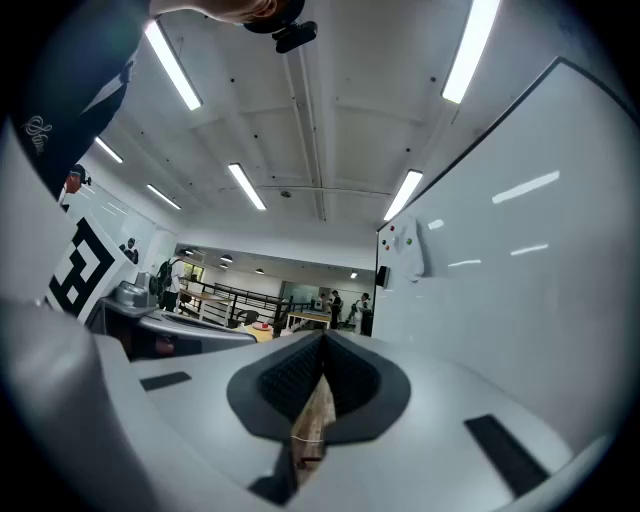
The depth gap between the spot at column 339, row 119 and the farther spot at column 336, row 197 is 1.56 m.
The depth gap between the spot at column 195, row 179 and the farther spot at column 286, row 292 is 1.74 m.
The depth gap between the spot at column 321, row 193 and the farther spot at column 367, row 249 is 0.64 m.
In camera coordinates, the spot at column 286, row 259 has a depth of 3.73 m.
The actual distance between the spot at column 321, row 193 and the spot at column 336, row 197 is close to 0.34 m.
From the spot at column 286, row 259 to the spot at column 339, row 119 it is 3.06 m.
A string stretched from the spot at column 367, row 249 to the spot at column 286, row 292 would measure 2.83 m.
